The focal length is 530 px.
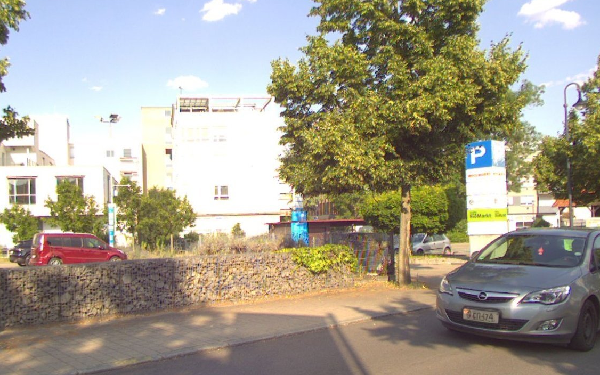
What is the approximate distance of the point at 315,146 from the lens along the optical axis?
35.7 ft

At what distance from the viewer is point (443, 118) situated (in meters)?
11.3

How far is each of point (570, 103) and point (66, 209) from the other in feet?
111

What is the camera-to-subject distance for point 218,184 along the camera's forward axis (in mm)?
65262

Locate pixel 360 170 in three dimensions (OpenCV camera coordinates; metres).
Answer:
(1.17, -0.32, 10.89)

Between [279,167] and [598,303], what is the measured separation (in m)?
7.98

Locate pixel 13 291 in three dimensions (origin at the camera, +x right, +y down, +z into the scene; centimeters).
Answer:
(-391, 135, 670)

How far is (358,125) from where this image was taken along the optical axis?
11.9 metres

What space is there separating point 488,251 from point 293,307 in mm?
3150

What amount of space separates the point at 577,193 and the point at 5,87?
2323 cm

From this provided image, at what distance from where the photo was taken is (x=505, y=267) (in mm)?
7198

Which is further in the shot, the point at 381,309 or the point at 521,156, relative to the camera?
the point at 521,156

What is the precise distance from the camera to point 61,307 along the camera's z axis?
7.21 m

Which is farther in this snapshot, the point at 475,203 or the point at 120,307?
the point at 475,203

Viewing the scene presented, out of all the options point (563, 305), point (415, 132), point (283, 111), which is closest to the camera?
point (563, 305)

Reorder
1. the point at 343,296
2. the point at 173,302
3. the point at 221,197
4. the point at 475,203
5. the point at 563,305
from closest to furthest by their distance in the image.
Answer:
the point at 563,305 → the point at 173,302 → the point at 343,296 → the point at 475,203 → the point at 221,197

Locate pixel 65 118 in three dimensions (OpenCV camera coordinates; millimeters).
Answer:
(-33113, -9531, 71664)

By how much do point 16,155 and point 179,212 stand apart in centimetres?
2765

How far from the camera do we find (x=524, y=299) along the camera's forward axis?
22.0 feet

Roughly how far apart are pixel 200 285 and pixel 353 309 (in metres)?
2.65

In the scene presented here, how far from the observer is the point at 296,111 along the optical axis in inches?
536

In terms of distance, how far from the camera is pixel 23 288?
6.82 m

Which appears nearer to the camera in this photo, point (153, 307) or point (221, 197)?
point (153, 307)
